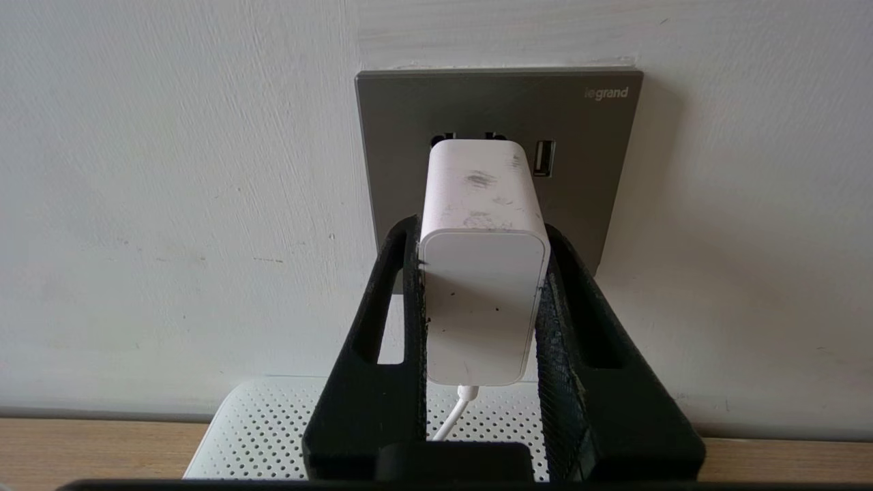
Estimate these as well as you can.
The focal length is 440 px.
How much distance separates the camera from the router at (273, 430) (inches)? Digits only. 7.9
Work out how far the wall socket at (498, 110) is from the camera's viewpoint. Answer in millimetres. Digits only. 129
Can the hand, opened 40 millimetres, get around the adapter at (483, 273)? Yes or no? Yes.
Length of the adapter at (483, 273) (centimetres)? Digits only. 7.1
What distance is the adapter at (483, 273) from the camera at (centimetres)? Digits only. 10.4
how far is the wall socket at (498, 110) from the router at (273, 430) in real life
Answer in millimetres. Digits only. 171
